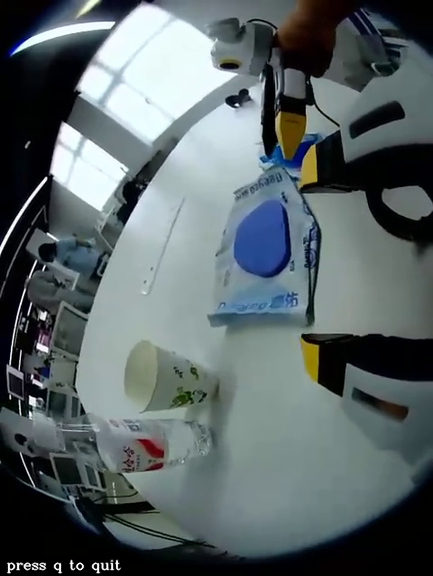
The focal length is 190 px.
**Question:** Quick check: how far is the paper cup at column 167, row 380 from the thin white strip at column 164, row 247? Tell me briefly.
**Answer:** My estimate is 33.7 centimeters.

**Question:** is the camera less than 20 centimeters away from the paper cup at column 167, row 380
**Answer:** yes

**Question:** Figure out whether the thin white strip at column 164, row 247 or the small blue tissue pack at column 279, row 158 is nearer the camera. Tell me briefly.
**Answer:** The small blue tissue pack, I think.

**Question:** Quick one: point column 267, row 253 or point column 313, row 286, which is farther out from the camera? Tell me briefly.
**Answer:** It would be point column 267, row 253.

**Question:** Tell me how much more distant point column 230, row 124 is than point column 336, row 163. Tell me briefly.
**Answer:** 57.7 centimeters farther.

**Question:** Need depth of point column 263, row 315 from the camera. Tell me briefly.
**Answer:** Around 18.7 centimeters.

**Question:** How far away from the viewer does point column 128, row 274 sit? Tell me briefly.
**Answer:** The camera is 52.5 centimeters from point column 128, row 274.

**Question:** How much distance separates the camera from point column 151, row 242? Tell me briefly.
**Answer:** Looks like 50.5 centimeters.

